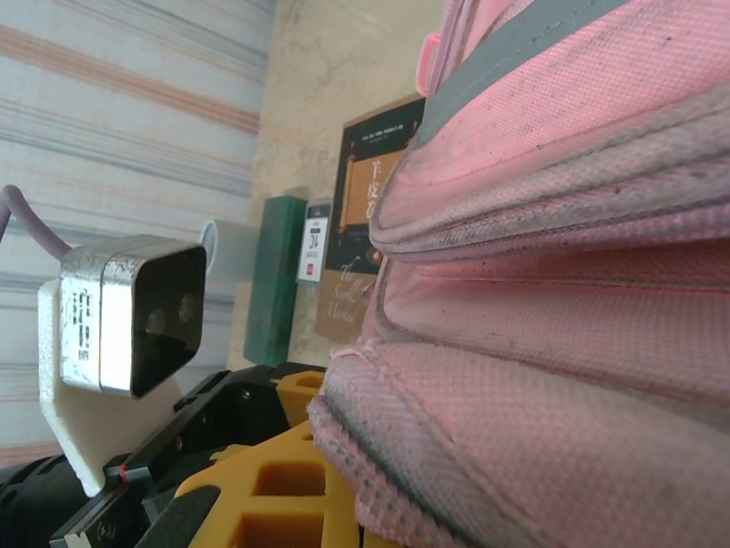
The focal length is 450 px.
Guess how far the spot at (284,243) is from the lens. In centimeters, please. About 50.0 centimeters
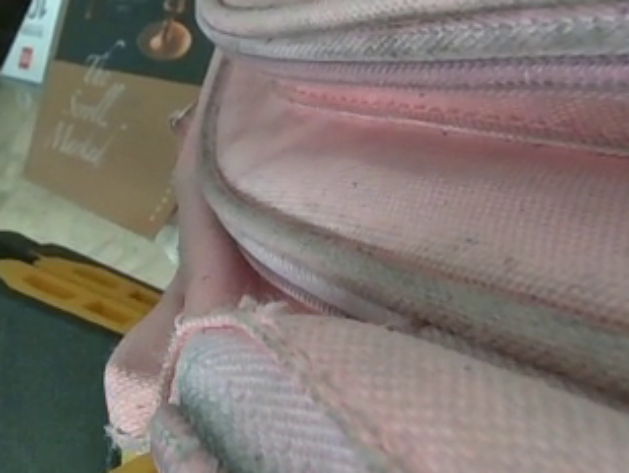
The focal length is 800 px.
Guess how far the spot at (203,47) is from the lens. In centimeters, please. About 32.2 centimeters
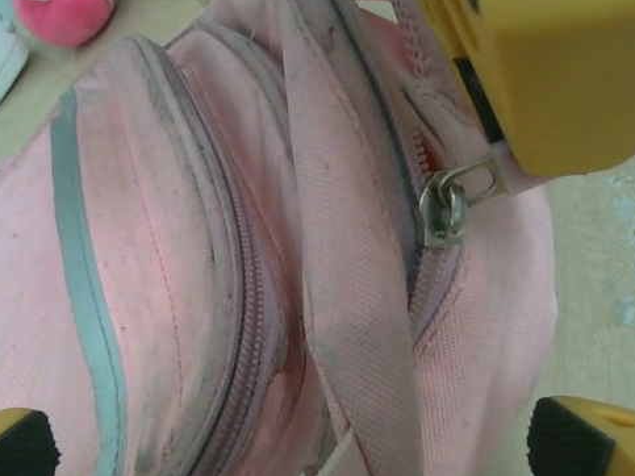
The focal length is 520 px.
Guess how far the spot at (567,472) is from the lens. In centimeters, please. About 8.5 centimeters
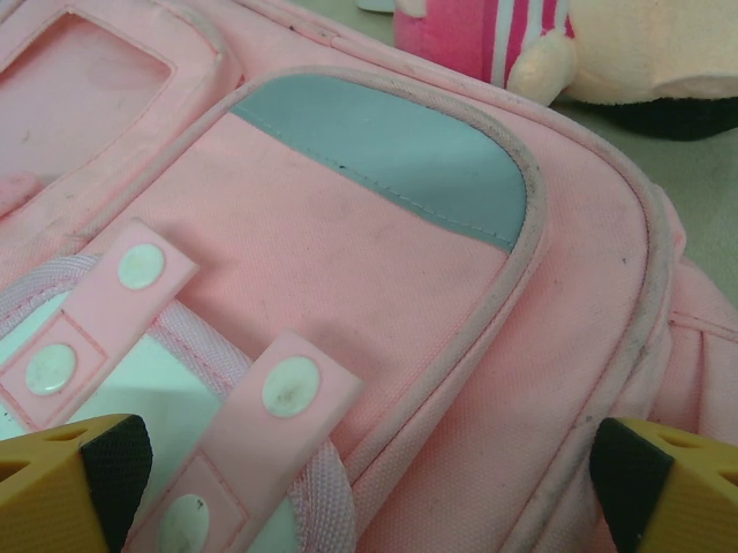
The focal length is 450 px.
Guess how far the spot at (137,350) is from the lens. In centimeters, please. About 10.6 centimeters
